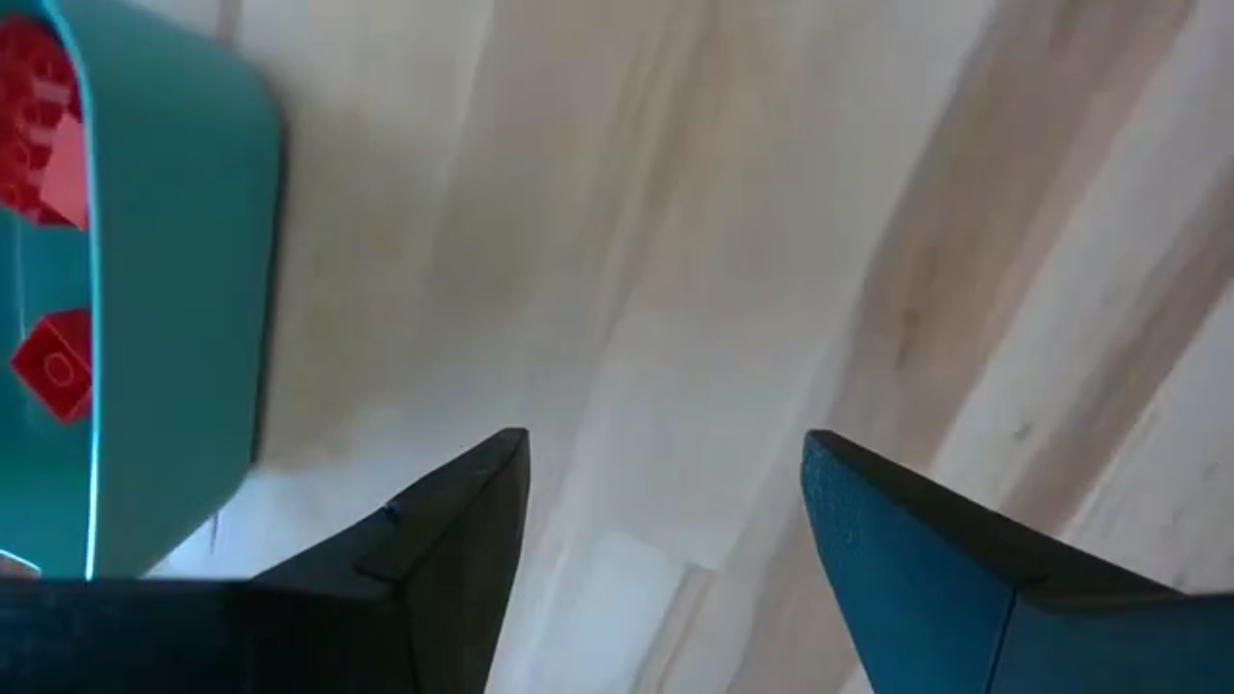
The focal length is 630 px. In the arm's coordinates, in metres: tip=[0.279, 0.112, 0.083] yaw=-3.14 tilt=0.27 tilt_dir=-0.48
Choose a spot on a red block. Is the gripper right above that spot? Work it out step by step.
Red block: at (49, 359)
Going straight down, the gripper lands at: (726, 349)
Offset right in the image ~ -0.249 m
Offset up in the image ~ -0.011 m
Image right, in the arm's axes = (cos(yaw), sin(yaw)) = (cos(-3.14), sin(-3.14)) = (-1.000, -0.002)
Image up, in the arm's axes = (-sin(yaw), cos(yaw)) = (0.002, -1.000)
Move = offset right * image right + offset up * image up = -0.249 * (-1.000, -0.002) + (-0.011) * (0.002, -1.000) = (0.249, 0.011) m
Goal = tip + move = (0.279, 0.112) + (0.249, 0.011) = (0.528, 0.123) m
Length of the move = sqrt(0.249**2 + 0.011**2) = 0.249 m
Lined up (within 0.02 m)? 0.249 >= 0.02, so no
